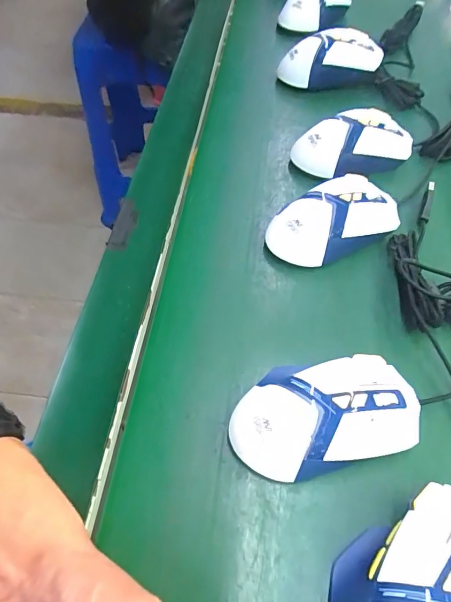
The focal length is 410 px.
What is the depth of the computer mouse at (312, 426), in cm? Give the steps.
Edge pixels: (230, 444), (414, 390)
True size ~ 12.5 cm
Size in the image = sqrt((414 - 230)**2 + (444 - 390)**2) = 192 px
Distance = focal length * true size / size in the image = 410 * 12.5 / 192 = 26.7 cm
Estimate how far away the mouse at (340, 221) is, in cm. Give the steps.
Edge pixels: (270, 253), (388, 193)
True size ~ 11.9 cm
Size in the image = sqrt((388 - 270)**2 + (253 - 193)**2) = 132 px
Distance = focal length * true size / size in the image = 410 * 11.9 / 132 = 37.0 cm
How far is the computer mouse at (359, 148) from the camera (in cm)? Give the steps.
Edge pixels: (290, 149), (413, 139)
True size ~ 12.6 cm
Size in the image = sqrt((413 - 290)**2 + (149 - 139)**2) = 123 px
Distance = focal length * true size / size in the image = 410 * 12.6 / 123 = 42.0 cm
